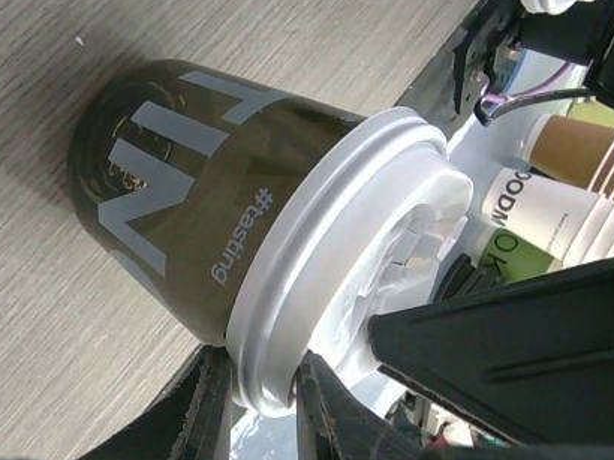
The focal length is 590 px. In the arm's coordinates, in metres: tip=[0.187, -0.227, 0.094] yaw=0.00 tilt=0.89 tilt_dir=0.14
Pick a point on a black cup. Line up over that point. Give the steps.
Black cup: pixel (168, 177)
Where the gripper would land: (111, 260)
Error right in the picture ≈ 0.011 m
Error up in the picture ≈ 0.032 m
Picture right, in the arm's axes = (cos(yaw), sin(yaw)) = (cos(0.00), sin(0.00)) = (1.000, 0.000)
Picture up, in the arm's axes = (-sin(yaw), cos(yaw)) = (0.000, 1.000)
Move = error right × picture right + error up × picture up = 0.011 × (1.000, 0.000) + 0.032 × (0.000, 1.000) = (0.011, 0.032) m
New position = tip + move = (0.187, -0.227) + (0.011, 0.032) = (0.198, -0.195) m
Length of the move = √(0.011² + 0.032²) = 0.034 m
Lined up to begin with (within 0.02 m)? 0.034 ≥ 0.02, so no
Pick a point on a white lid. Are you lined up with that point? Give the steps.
White lid: pixel (348, 252)
Where the gripper would land: (111, 260)
Error right in the picture ≈ 0.010 m
Error up in the picture ≈ 0.037 m
Picture right, in the arm's axes = (cos(yaw), sin(yaw)) = (cos(0.00), sin(0.00)) = (1.000, 0.000)
Picture up, in the arm's axes = (-sin(yaw), cos(yaw)) = (0.000, 1.000)
Move = error right × picture right + error up × picture up = 0.010 × (1.000, 0.000) + 0.037 × (0.000, 1.000) = (0.010, 0.037) m
New position = tip + move = (0.187, -0.227) + (0.010, 0.037) = (0.197, -0.190) m
Length of the move = √(0.010² + 0.037²) = 0.038 m
Lined up (within 0.02 m)? 0.038 ≥ 0.02, so no
